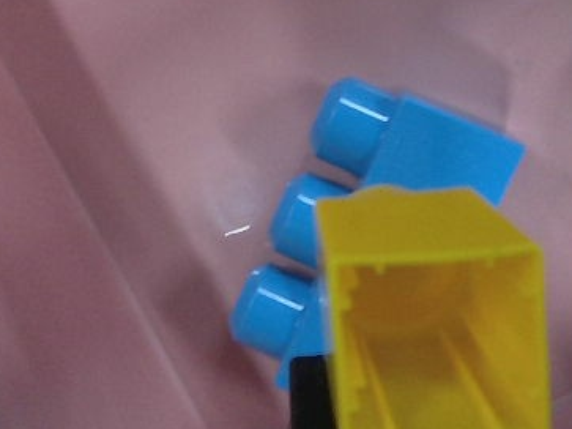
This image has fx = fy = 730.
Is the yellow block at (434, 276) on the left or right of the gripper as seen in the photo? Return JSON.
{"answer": "right"}
